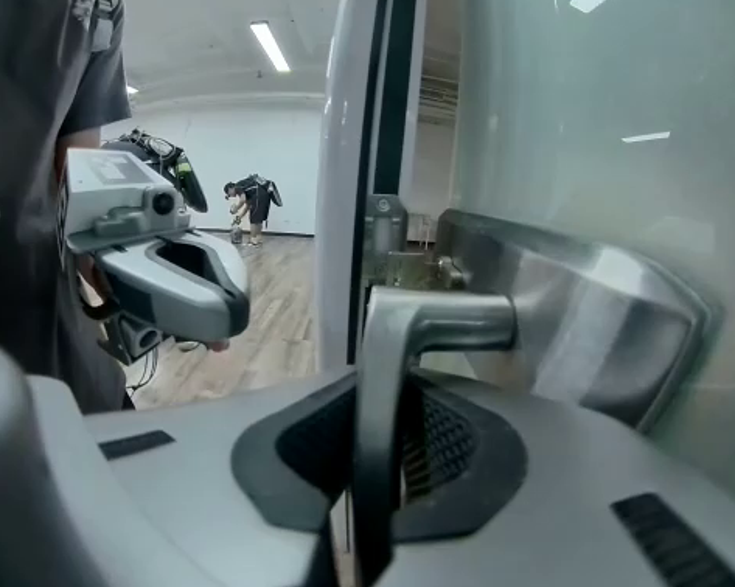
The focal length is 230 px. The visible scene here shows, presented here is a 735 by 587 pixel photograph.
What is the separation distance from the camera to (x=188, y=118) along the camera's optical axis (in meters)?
3.652

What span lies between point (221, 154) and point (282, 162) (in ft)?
4.662

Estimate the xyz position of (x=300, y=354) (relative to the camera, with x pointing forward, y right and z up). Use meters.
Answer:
(1.701, -0.484, -0.454)

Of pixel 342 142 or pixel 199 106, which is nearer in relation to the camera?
pixel 342 142

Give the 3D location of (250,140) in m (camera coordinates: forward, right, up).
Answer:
(4.033, -2.553, 3.140)

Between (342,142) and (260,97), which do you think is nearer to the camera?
(342,142)

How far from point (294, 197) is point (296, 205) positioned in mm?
169

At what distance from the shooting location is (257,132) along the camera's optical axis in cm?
399.1

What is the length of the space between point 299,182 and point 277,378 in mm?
4207

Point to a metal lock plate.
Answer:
[591,311]

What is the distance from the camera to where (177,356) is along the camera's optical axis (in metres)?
1.544

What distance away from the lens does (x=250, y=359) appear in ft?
5.285

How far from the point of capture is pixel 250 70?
3278 mm

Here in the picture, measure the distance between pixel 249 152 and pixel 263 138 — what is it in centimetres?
42.5

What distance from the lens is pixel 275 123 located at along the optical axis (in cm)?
397.1

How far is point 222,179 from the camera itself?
4228mm

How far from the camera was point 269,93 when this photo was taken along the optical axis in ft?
12.138

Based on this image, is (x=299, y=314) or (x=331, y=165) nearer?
(x=331, y=165)
